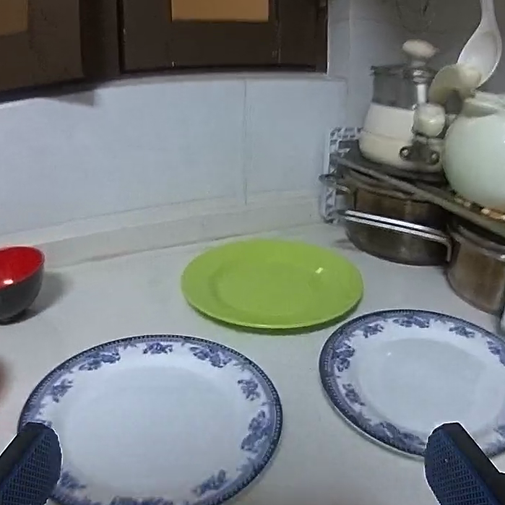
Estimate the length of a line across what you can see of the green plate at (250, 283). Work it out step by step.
Real span ≈ 21.3 cm
Edge pixels: (181, 284), (362, 284)
Span in pixels = 362 - 181 = 181 px
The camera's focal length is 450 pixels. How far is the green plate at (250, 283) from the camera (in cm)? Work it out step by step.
Distance from the camera = focal length * real span / span in pixels = 450 * 21.3 / 181 = 53.0 cm
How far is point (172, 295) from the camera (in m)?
0.530
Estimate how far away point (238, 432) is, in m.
0.333
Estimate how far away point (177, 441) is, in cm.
33.0
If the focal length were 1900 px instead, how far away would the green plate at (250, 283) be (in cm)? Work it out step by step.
Distance from the camera = focal length * real span / span in pixels = 1900 * 21.3 / 181 = 223.6 cm
